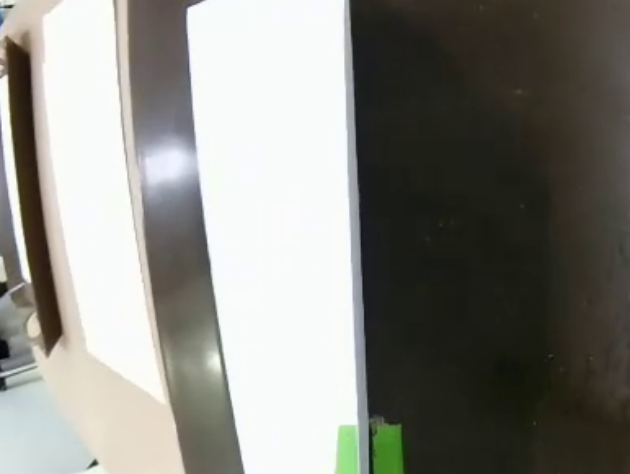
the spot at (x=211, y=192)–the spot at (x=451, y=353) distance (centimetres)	14
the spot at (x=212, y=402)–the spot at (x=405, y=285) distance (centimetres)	16
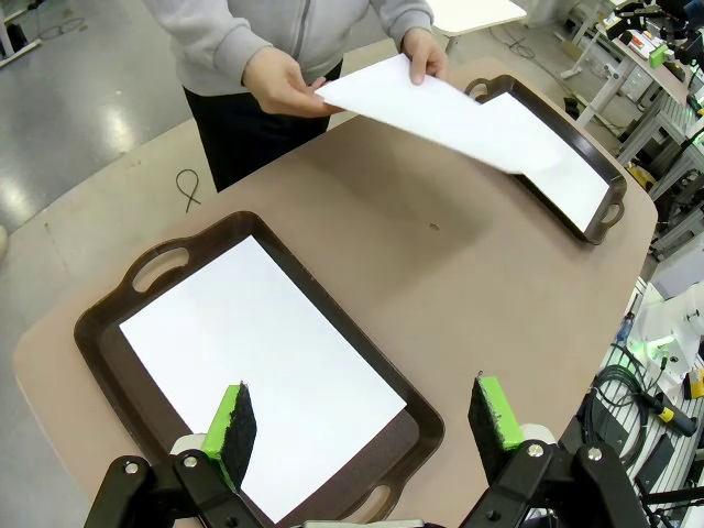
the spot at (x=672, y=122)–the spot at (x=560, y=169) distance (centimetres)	153
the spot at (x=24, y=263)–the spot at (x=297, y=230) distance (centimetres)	148
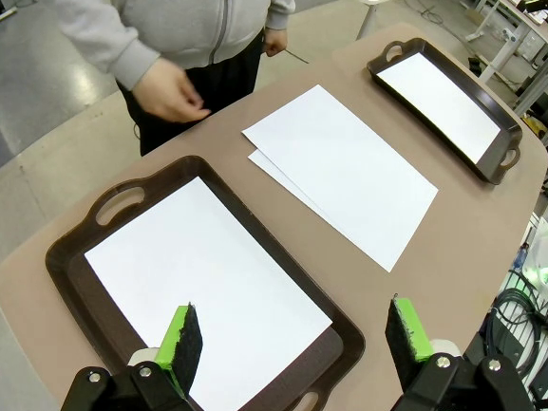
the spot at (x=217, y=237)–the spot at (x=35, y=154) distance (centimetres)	151
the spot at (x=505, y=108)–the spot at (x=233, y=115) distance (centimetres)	72
